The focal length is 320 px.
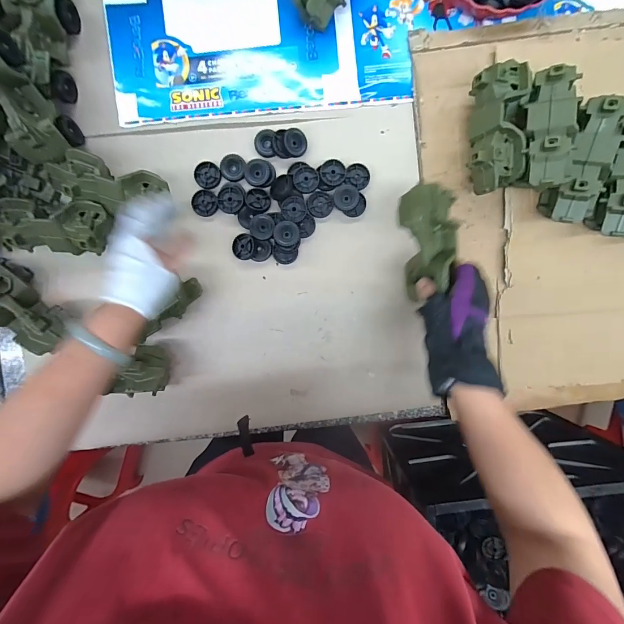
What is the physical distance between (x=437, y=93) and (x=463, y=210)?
0.202 m

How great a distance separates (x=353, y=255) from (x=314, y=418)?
0.307m

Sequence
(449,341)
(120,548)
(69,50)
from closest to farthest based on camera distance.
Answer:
(120,548) < (449,341) < (69,50)

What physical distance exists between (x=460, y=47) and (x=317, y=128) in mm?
273

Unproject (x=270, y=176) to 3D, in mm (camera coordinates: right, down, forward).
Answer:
(-71, -232, 555)

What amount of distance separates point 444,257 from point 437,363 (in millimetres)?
160

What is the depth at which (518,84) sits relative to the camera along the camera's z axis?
19.36 inches

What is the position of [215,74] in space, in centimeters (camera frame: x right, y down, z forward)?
(-16.7, -41.1, 56.1)

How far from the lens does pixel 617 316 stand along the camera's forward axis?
0.590m

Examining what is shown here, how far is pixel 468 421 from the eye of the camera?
38.6 centimetres

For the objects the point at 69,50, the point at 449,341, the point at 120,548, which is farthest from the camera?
the point at 69,50

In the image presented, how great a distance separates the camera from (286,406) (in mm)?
599

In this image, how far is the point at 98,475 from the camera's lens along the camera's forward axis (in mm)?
1053

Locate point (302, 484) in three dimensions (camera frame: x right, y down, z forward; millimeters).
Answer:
(-8, 141, 264)

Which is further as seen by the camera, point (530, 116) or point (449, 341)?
point (530, 116)

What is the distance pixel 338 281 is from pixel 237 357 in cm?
23.2

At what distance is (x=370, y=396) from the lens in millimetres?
599

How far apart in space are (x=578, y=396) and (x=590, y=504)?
0.206m

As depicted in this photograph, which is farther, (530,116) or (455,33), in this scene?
(455,33)

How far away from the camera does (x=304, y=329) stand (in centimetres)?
59.3

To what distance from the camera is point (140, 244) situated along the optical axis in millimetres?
351

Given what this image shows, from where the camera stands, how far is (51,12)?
0.507m

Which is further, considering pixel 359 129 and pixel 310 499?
pixel 359 129
